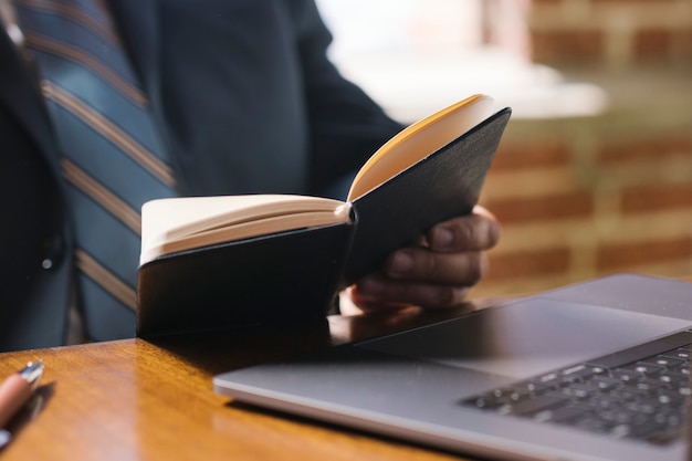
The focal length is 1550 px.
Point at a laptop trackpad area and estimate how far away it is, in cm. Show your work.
Pixel: (526, 338)
Endpoints: (360, 345), (689, 325)
Span in pixels = √((689 − 360)² + (345 − 325)²) = 330 px
Physical span ≈ 13.2 cm
Distance from the camera = focal length × physical span ÷ span in pixels = 1550 × 13.2 ÷ 330 = 62.0 cm
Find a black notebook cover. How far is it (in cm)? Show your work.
Pixel: (313, 251)
Endpoints: (137, 331), (505, 125)
Span in pixels = √((505 − 137)² + (331 − 125)²) = 422 px
Physical span ≈ 17.7 cm
Distance from the camera = focal length × physical span ÷ span in pixels = 1550 × 17.7 ÷ 422 = 65.0 cm
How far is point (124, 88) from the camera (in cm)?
92.2
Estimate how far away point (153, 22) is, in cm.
94.7
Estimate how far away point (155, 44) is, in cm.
94.2
